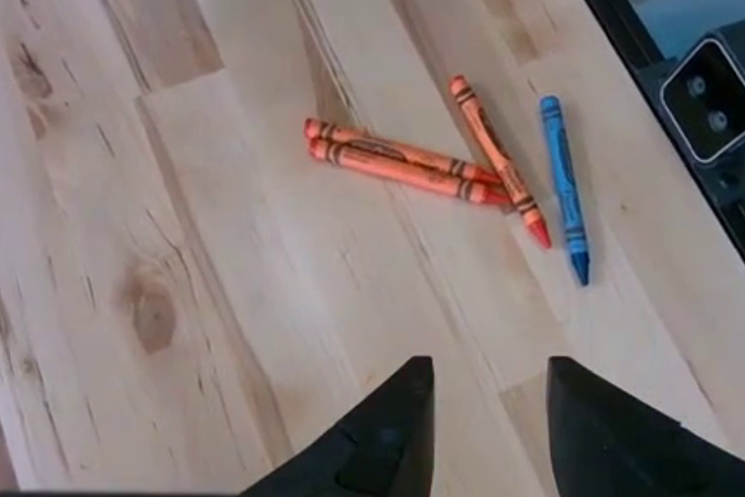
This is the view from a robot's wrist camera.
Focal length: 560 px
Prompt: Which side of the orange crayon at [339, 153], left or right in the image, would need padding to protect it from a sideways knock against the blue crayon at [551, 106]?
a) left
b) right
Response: b

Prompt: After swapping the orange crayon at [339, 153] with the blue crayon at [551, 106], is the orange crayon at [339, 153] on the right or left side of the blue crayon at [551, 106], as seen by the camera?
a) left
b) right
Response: b

